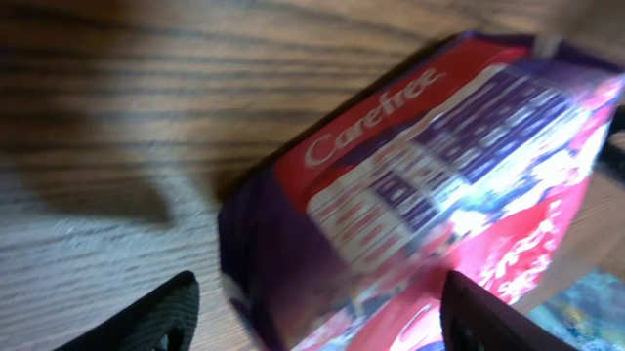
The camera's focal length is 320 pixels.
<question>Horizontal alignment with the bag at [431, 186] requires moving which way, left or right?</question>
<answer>Right</answer>
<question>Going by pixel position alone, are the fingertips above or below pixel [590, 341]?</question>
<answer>Above</answer>
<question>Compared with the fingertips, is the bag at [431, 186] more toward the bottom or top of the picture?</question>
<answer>Top</answer>
